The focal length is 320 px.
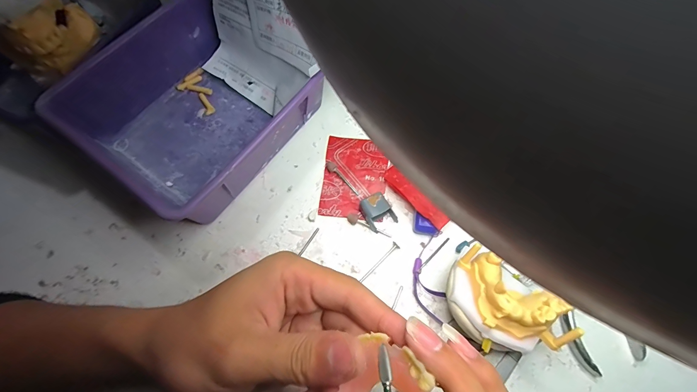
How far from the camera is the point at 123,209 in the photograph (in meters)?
0.285

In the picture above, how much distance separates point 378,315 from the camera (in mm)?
149

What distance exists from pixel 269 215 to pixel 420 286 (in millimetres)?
145

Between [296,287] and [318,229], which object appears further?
[318,229]

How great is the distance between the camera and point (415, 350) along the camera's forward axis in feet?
0.438

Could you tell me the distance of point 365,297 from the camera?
0.508 ft

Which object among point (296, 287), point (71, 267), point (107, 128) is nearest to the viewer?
point (296, 287)

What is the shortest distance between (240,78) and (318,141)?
107mm

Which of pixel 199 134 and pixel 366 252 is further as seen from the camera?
pixel 199 134

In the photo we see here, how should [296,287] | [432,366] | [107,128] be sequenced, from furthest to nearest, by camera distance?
[107,128] → [296,287] → [432,366]

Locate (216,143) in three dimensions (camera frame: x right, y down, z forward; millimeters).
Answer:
(-129, -51, 308)

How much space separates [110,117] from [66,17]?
10.0 centimetres

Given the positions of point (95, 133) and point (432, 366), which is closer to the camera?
point (432, 366)

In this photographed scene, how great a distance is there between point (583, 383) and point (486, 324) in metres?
0.113

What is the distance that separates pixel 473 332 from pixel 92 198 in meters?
0.341

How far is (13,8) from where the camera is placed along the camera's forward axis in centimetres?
23.2

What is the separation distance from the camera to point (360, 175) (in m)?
0.300

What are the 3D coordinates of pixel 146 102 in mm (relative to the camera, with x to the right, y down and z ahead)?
(-201, -92, 313)

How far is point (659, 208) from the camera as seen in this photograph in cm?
36.7

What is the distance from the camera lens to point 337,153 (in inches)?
12.20

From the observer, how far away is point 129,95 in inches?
11.75

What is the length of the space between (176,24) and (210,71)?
50mm

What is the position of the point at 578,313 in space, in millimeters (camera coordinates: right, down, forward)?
(188, 96, 259)
